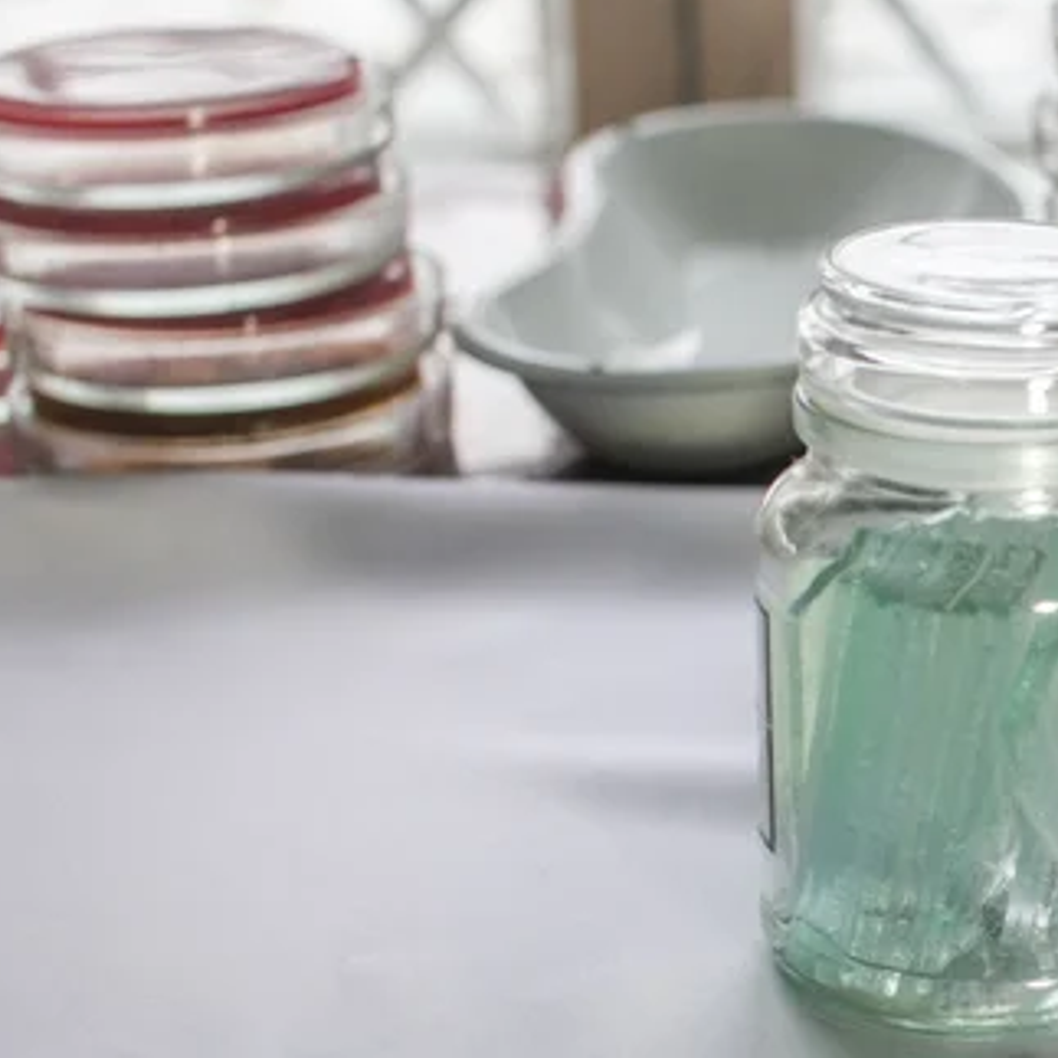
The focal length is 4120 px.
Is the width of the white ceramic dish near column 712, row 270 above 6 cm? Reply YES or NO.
YES
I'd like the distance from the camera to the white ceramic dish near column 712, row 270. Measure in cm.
112.5 cm
